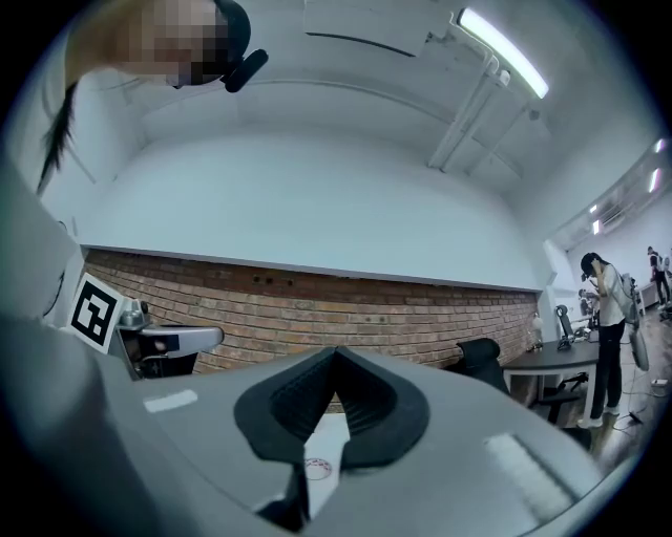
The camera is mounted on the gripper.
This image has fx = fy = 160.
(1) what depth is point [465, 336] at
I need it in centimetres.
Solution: Depth: 92.6 centimetres.
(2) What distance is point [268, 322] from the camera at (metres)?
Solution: The camera is 0.770 metres from point [268, 322].
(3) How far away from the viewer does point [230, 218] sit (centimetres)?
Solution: I'd estimate 82.8 centimetres.
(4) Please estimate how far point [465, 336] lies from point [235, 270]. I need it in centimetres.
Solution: 162.2 centimetres or so.
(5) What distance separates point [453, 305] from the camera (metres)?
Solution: Close to 1.000 metres.
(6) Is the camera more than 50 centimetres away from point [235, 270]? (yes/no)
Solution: Yes
